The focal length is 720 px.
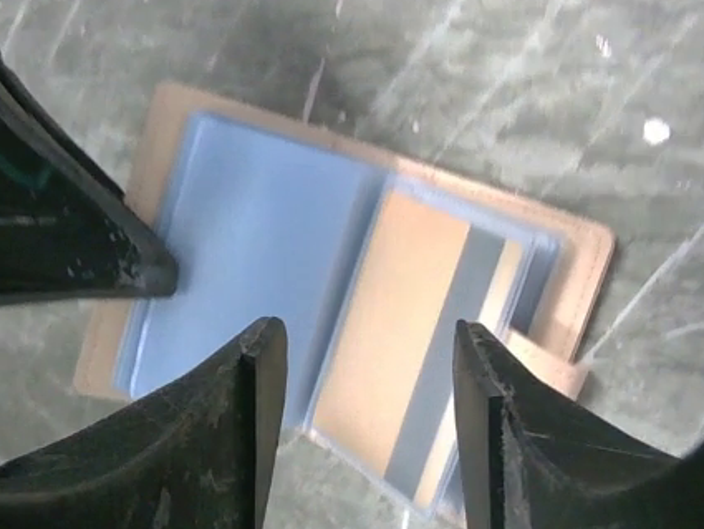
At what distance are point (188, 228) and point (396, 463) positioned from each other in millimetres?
97

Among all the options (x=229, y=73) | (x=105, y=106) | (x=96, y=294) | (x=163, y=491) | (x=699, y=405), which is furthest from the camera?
(x=105, y=106)

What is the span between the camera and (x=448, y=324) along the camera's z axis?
21.4cm

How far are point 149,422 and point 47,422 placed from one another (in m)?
0.265

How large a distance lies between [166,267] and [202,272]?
1.2cm

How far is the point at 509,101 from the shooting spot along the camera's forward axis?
8.73 inches

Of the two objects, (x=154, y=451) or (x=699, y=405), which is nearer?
(x=154, y=451)

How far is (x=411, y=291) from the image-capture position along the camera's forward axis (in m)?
0.224

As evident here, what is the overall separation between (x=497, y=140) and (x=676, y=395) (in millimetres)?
93

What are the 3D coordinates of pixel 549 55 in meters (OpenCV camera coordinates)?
(0.061, -0.064, 0.215)

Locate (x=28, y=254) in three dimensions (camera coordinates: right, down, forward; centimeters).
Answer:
(-9.0, -0.3, 20.6)

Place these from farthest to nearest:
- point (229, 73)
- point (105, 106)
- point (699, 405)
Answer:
point (105, 106) → point (229, 73) → point (699, 405)

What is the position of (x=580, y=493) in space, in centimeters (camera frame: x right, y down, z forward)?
(1.8, 1.8, 5.7)

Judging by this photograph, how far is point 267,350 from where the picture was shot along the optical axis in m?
0.150

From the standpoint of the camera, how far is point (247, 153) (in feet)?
0.729

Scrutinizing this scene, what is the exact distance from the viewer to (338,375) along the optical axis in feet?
0.792

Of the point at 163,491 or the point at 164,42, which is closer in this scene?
the point at 163,491

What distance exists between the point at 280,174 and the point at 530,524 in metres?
0.164

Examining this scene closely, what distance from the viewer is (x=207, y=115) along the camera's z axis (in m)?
0.219

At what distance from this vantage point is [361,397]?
234 mm

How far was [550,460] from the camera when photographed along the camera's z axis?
74 mm

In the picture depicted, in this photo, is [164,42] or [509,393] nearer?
[509,393]

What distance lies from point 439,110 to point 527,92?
0.030 meters
